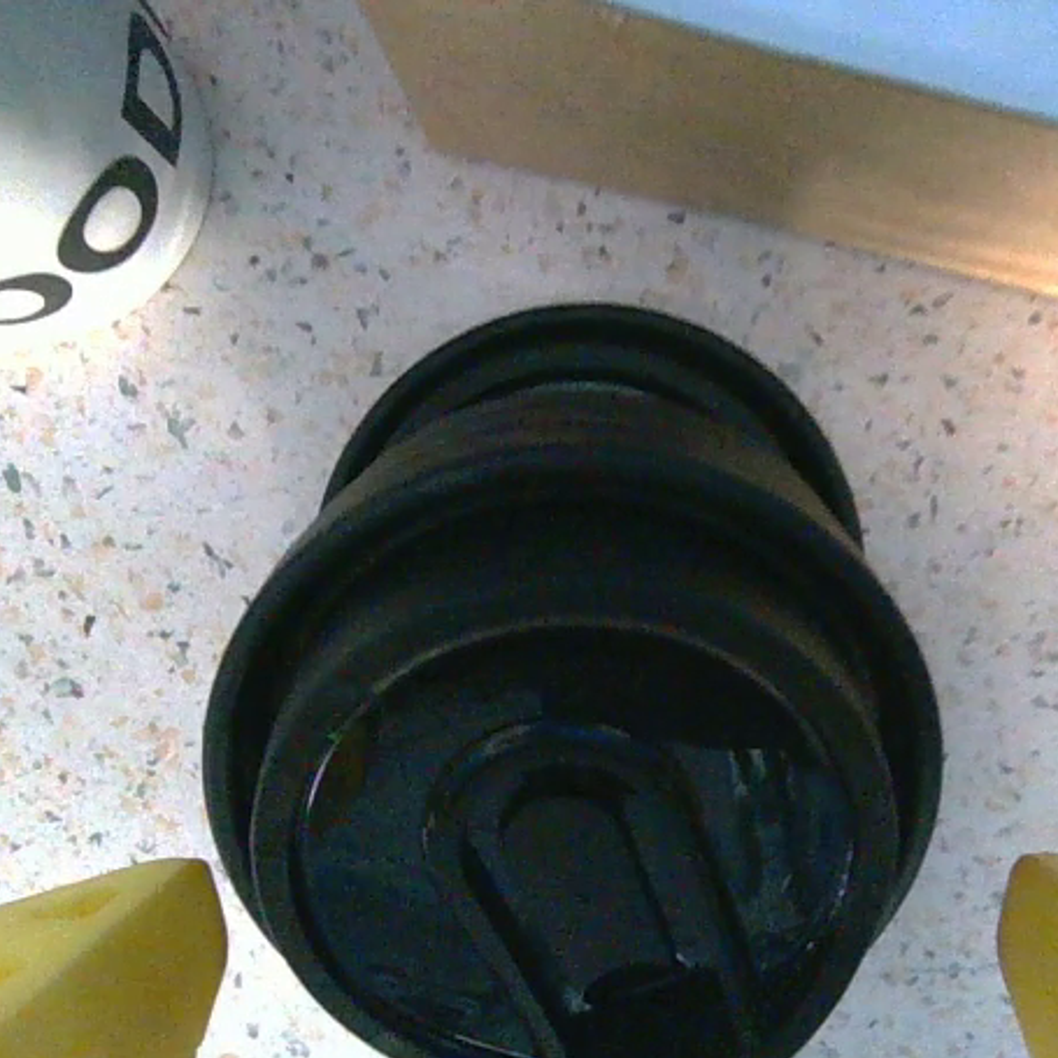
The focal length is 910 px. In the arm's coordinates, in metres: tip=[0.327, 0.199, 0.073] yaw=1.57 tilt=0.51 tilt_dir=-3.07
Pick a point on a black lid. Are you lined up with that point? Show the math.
Black lid: pixel (575, 726)
Spot straight below the gripper: (609, 905)
Offset right in the image ≈ -0.003 m
Offset up in the image ≈ 0.019 m
Image right, in the arm's axes = (cos(yaw), sin(yaw)) = (cos(1.57), sin(1.57)) = (0.001, 1.000)
Image up, in the arm's axes = (-sin(yaw), cos(yaw)) = (-1.000, 0.001)
Move = offset right · image right + offset up · image up = -0.003 · (0.001, 1.000) + 0.019 · (-1.000, 0.001) = (-0.019, -0.003) m
Target = tip + move = (0.327, 0.199) + (-0.019, -0.003) = (0.308, 0.196) m
Distance to move = √((-0.019)² + (-0.003)²) = 0.019 m
Lined up (within 0.02 m)? 0.019 < 0.02, so yes
